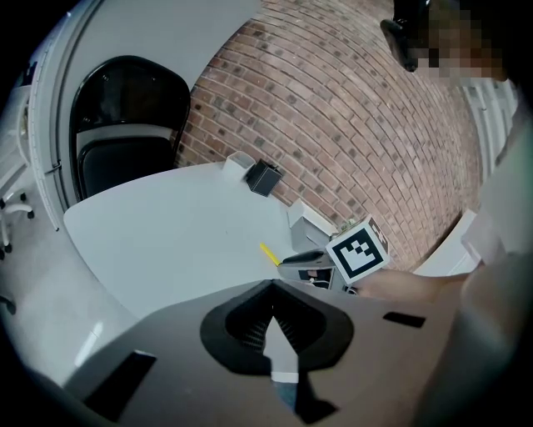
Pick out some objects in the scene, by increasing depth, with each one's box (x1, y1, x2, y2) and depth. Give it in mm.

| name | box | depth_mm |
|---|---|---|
| white box | [326, 215, 390, 284] | 137 |
| white box | [222, 151, 255, 181] | 454 |
| black box | [247, 159, 282, 197] | 473 |
| white box | [287, 198, 337, 236] | 477 |

